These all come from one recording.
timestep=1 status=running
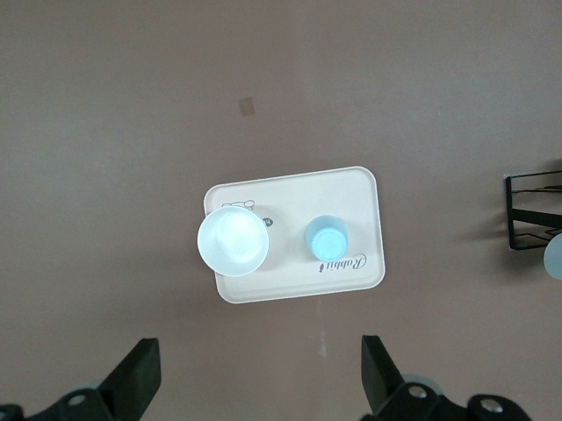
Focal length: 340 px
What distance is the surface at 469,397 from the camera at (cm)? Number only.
63.1
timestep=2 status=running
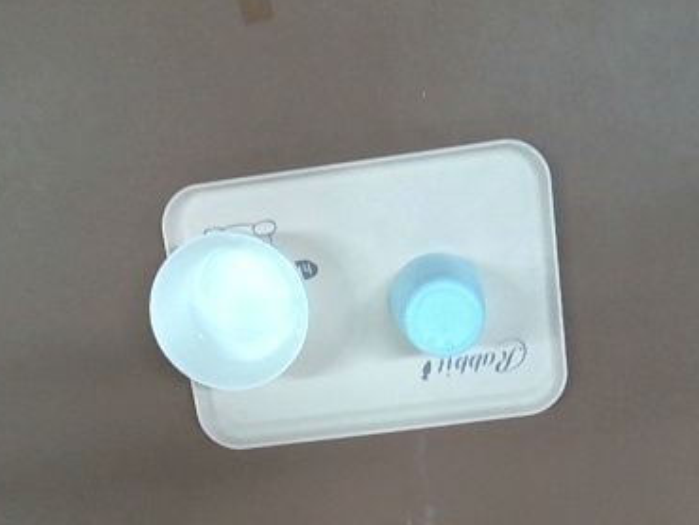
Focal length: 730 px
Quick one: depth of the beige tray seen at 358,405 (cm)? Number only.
60.1
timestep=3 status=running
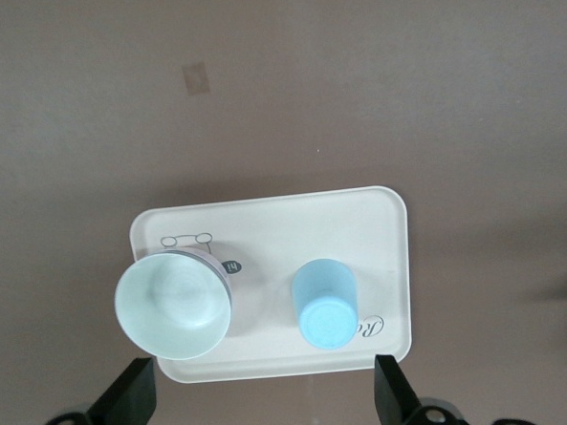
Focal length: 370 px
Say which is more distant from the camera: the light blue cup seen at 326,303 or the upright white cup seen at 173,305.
upright white cup
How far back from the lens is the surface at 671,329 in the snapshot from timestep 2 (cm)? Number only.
58.4
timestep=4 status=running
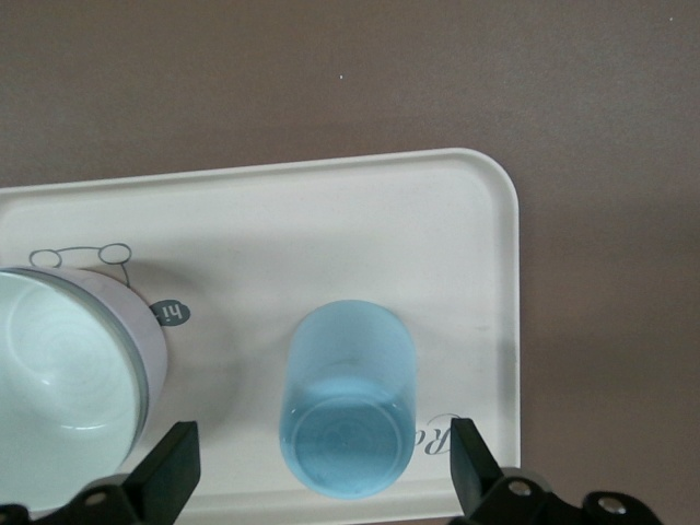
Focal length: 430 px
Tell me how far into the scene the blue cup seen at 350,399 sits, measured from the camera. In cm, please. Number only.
16.2
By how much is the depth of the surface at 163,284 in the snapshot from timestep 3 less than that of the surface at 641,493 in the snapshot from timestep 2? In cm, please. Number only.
18.5
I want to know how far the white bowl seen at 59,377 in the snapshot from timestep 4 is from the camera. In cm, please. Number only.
23.6
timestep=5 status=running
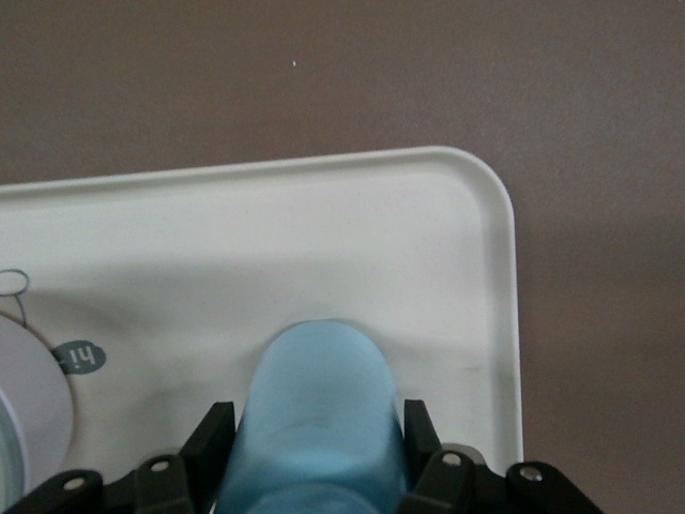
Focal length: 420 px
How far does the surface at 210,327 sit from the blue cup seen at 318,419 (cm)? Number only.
8.4
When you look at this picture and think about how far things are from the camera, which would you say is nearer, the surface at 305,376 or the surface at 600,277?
surface at 305,376
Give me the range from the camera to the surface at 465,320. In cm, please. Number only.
19.0
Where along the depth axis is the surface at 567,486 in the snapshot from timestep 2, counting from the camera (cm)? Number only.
60.2
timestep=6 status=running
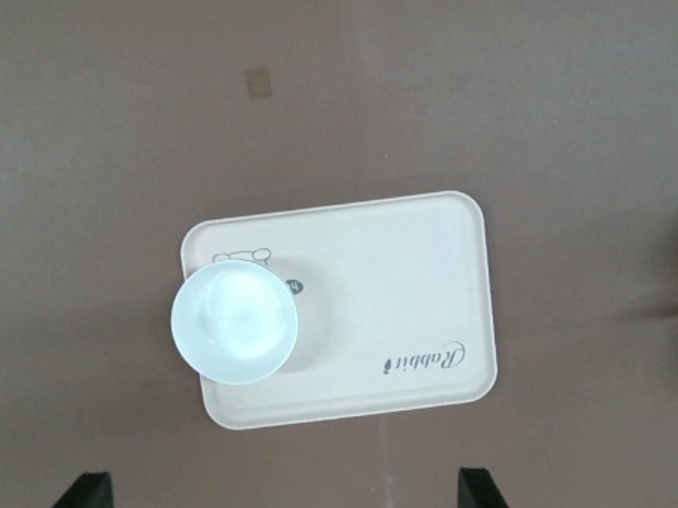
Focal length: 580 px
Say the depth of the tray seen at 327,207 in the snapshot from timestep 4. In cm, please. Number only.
23.2
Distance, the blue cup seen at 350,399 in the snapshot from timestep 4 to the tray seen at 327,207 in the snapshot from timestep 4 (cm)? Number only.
11.0
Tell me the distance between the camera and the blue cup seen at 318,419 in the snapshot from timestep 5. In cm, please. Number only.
12.5
